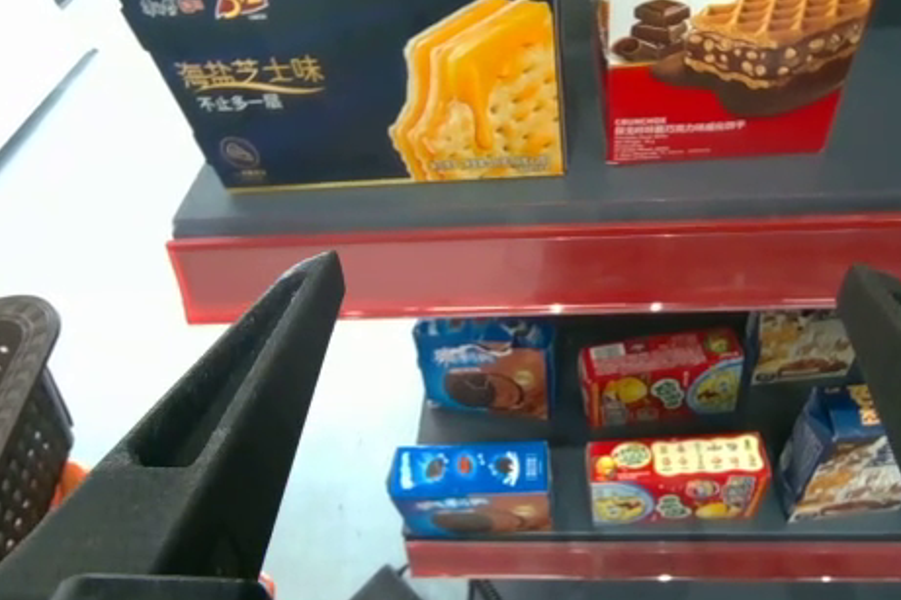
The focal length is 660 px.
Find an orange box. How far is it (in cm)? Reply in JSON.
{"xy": [663, 477], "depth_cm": 52.7}
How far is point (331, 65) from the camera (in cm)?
24.6
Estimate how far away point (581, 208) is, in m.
0.272
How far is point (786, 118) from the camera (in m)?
0.268
